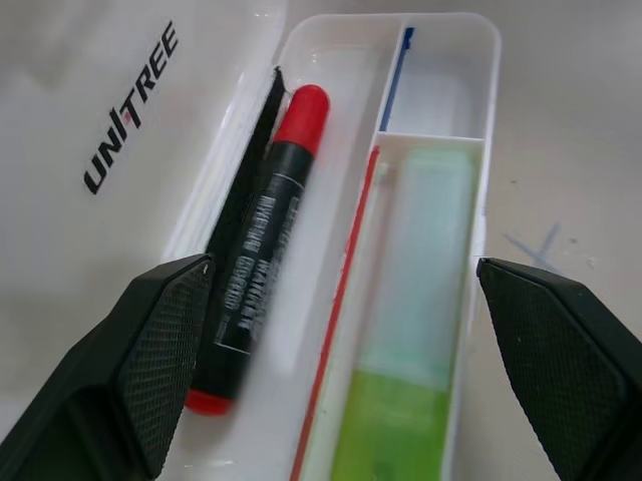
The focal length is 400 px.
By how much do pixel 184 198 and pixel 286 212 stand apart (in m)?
0.041

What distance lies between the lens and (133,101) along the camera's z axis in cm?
12.1

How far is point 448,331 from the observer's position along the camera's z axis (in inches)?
4.38

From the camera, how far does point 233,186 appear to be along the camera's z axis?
0.145 metres

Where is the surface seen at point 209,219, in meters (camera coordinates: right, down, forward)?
(-0.043, -0.008, 0.151)

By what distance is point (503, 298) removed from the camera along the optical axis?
91 millimetres

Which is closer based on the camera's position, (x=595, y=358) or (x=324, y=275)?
(x=595, y=358)

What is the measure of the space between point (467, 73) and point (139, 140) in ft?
0.419

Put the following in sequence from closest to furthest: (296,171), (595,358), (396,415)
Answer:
1. (595,358)
2. (396,415)
3. (296,171)

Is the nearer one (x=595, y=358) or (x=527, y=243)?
(x=595, y=358)

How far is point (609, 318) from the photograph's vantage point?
66 millimetres

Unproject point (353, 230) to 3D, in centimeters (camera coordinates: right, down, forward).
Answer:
(1.1, -0.4, 13.2)

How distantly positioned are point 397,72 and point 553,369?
130 millimetres

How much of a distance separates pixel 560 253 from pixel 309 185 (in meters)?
0.090

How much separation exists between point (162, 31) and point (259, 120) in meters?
0.045

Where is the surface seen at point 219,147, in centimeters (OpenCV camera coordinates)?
(-4.2, -3.9, 16.1)

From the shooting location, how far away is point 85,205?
109 millimetres

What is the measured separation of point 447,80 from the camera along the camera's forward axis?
0.160 metres

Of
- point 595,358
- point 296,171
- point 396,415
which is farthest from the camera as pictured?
point 296,171

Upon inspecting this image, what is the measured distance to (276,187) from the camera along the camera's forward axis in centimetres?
13.9

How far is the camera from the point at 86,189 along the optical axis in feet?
0.358

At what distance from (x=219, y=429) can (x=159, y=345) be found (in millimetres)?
66
